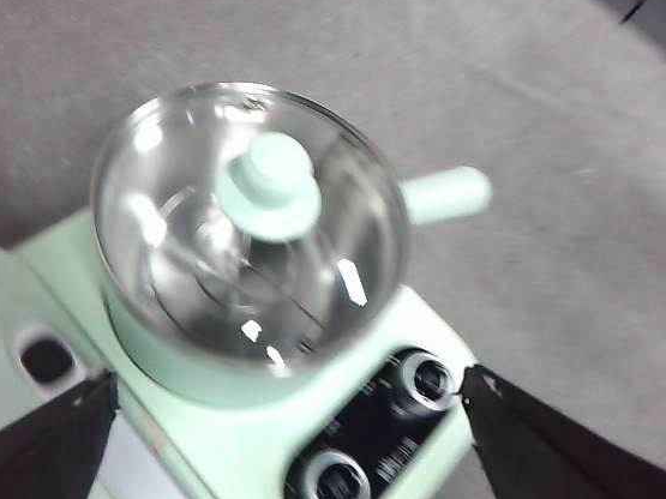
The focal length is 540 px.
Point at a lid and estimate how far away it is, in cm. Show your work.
Pixel: (251, 217)
Edges: (94, 186), (403, 261)
Size in the image = √((403 − 94)² + (261 − 186)²) = 318 px
Physical size ≈ 15.3 cm
Depth = focal length × physical size ÷ size in the image = 540 × 15.3 ÷ 318 = 26.0 cm
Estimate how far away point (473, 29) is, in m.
0.61
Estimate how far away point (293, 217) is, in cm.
24.4
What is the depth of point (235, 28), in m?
0.52
